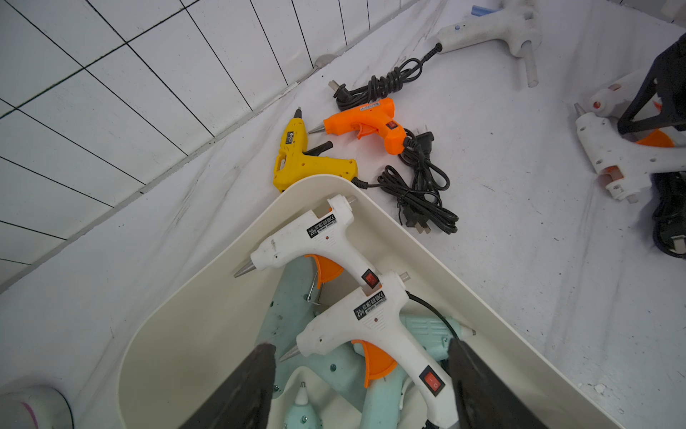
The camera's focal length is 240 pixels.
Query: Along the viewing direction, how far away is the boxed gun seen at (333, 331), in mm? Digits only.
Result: 193
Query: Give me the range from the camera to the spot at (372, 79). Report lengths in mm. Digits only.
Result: 342
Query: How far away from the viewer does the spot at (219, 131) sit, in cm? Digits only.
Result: 39.1
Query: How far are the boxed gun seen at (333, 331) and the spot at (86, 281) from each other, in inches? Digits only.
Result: 13.8
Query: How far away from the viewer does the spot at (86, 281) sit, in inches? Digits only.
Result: 12.2
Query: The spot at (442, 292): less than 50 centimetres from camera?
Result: Yes
